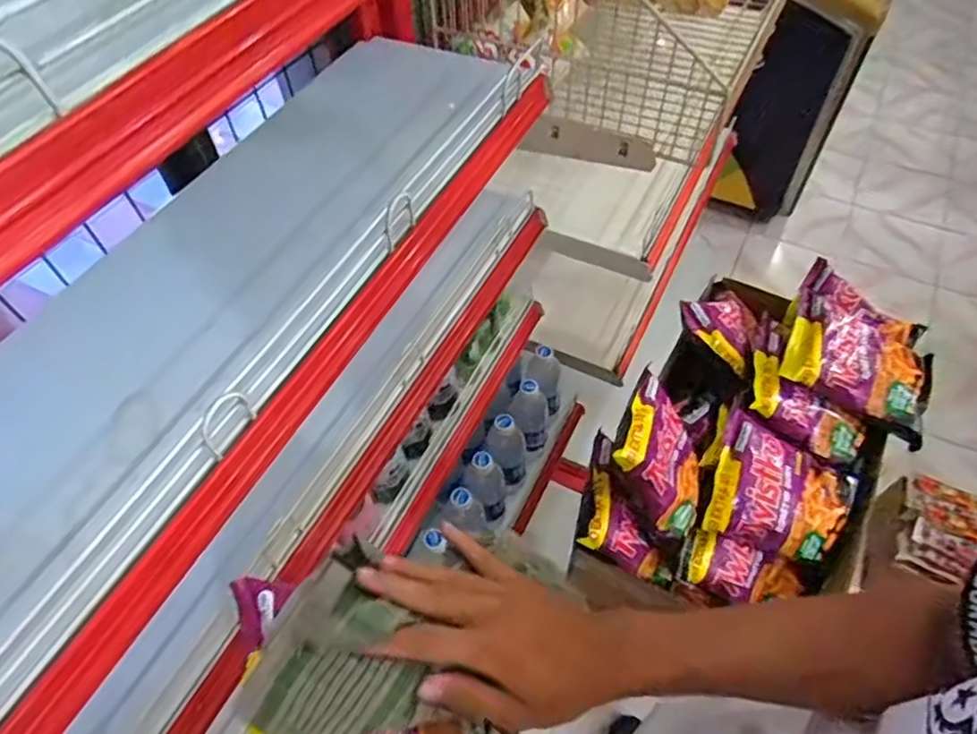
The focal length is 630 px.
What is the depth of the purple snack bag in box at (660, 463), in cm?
71.2
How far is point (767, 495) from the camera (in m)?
0.735
